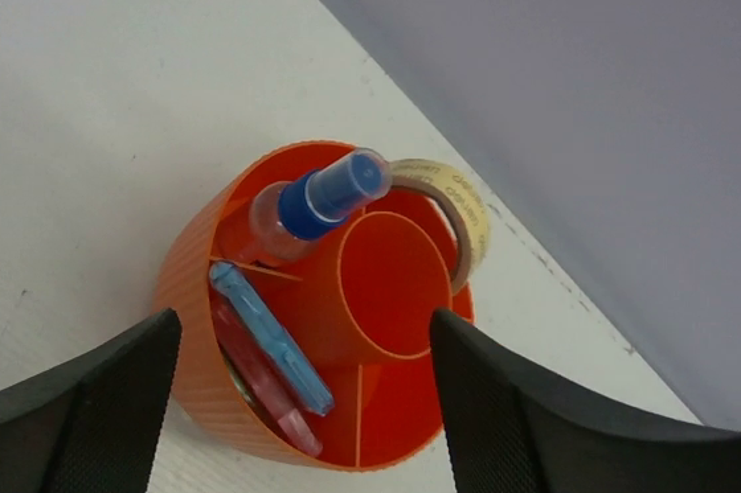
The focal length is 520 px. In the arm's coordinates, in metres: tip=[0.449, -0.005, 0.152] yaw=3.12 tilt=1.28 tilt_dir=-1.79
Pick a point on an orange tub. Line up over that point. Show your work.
Orange tub: at (207, 398)
Where the gripper would land: (222, 374)
Gap right in the picture ≈ 0.005 m, after correcting for the viewing angle (in raw pixels, the point is left of the landing spot)
Gap up in the picture ≈ -0.006 m
Picture right, in the arm's axes = (cos(yaw), sin(yaw)) = (cos(3.12), sin(3.12)) = (-1.000, 0.022)
Picture up, in the arm's axes = (-sin(yaw), cos(yaw)) = (-0.022, -1.000)
Move = gap right × picture right + gap up × picture up = 0.005 × (-1.000, 0.022) + (-0.006) × (-0.022, -1.000) = (-0.005, 0.006) m
Goal = tip + move = (0.449, -0.005) + (-0.005, 0.006) = (0.444, 0.001) m
Length of the move = √((-0.005)² + 0.006²) = 0.008 m
Lined up before moving (within 0.02 m)? 0.008 < 0.02, so yes
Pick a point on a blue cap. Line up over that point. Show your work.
Blue cap: at (308, 204)
Where the gripper would land: (222, 374)
Gap right in the picture ≈ 0.006 m
Gap up in the picture ≈ 0.051 m
Picture right, in the arm's axes = (cos(yaw), sin(yaw)) = (cos(3.12), sin(3.12)) = (-1.000, 0.022)
Picture up, in the arm's axes = (-sin(yaw), cos(yaw)) = (-0.022, -1.000)
Move = gap right × picture right + gap up × picture up = 0.006 × (-1.000, 0.022) + 0.051 × (-0.022, -1.000) = (-0.007, -0.051) m
Goal = tip + move = (0.449, -0.005) + (-0.007, -0.051) = (0.442, -0.056) m
Length of the move = √((-0.007)² + (-0.051)²) = 0.051 m
Lined up before moving (within 0.02 m)? 0.051 ≥ 0.02, so no
